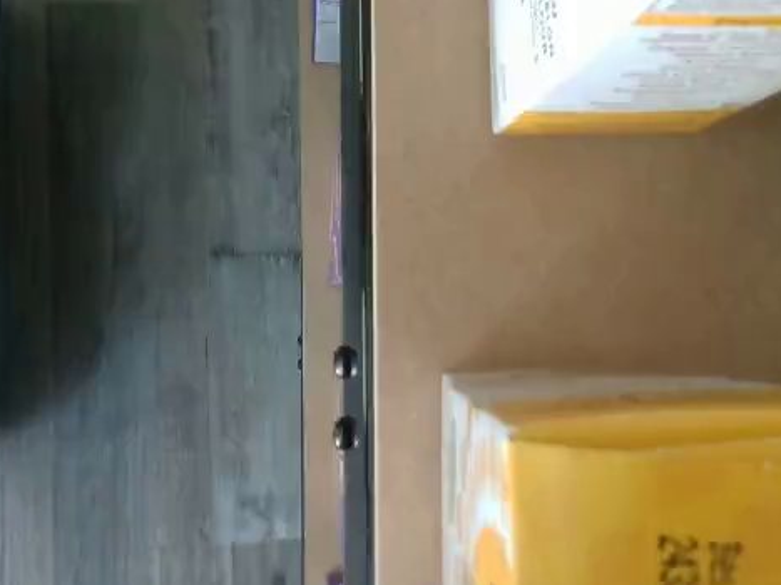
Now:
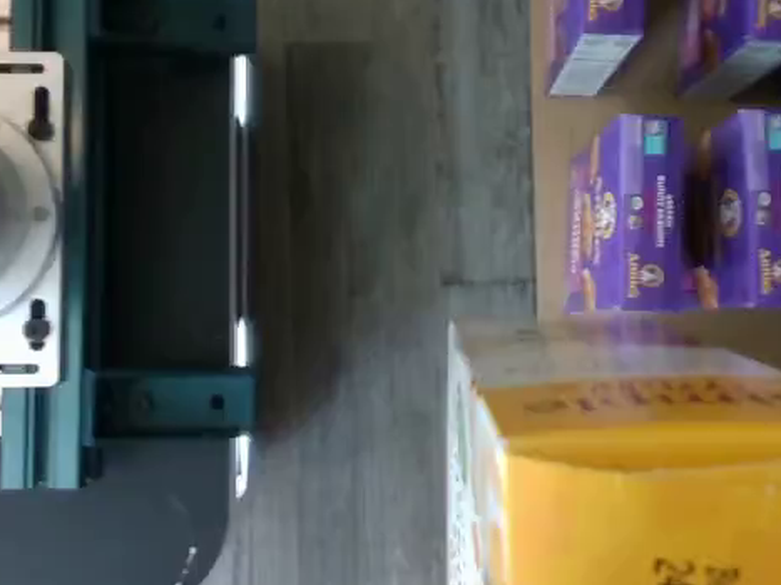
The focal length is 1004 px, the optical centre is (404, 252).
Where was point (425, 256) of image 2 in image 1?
[195, 227]
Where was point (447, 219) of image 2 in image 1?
[218, 189]
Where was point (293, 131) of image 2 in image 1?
[54, 94]
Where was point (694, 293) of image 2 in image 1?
hidden
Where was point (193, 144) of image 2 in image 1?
out of view
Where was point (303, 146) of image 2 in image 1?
[65, 110]
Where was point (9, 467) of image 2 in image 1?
out of view
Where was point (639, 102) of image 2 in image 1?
hidden
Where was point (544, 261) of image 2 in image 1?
[309, 231]
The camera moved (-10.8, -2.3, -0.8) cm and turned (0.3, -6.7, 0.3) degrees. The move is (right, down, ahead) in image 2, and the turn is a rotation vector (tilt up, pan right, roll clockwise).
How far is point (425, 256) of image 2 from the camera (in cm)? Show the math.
In image 1: (195, 227)
Lens distortion: small
Without the rotation = (195, 227) rotated by (-0.3, 6.7, -0.3) degrees = (315, 233)
Shift in x = 315 - 425 = -110 px
Pixels from centre = 315 - 404 = -89 px
Depth = (focal length · move right - pixels from centre · move ahead) / shift = (1004 · (-10.8) - (-89) · (-0.8)) / (-110) = (-10843.2 - 71.2) / (-110) = -10914.4 / (-110) = 99.2 cm
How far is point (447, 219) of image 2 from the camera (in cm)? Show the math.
In image 1: (218, 189)
Lens distortion: small
Without the rotation = (218, 189) rotated by (-0.3, 6.7, -0.3) degrees = (337, 196)
Shift in x = 337 - 447 = -110 px
Pixels from centre = 337 - 404 = -67 px
Depth = (focal length · move right - pixels from centre · move ahead) / shift = (1004 · (-10.8) - (-67) · (-0.8)) / (-110) = (-10843.2 - 53.6) / (-110) = -10896.8 / (-110) = 99.1 cm
